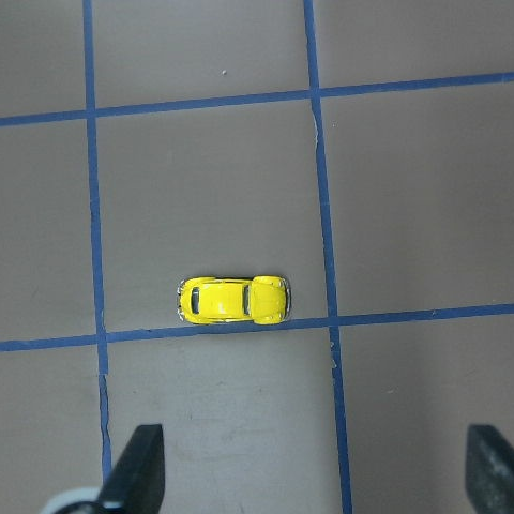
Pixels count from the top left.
The estimated depth of the car from the camera is 47.6 cm.
Width-wise, the car comes in at 4.0 cm.
Physically, the car is about 11.0 cm in length.
